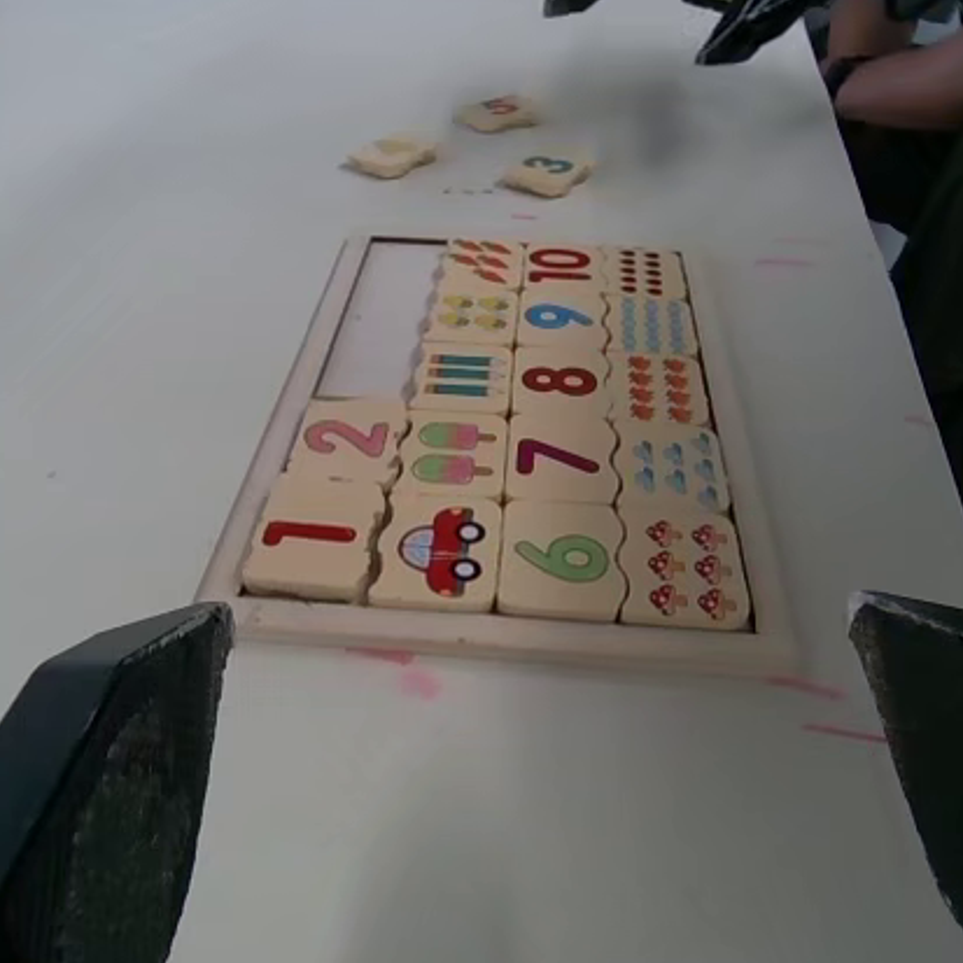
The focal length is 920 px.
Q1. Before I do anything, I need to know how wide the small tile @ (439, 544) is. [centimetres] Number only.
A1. 2.8

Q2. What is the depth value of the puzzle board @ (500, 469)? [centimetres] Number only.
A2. 23.9

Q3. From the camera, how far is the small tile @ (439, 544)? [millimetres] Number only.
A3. 217

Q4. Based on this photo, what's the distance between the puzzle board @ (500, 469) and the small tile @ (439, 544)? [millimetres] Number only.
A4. 33

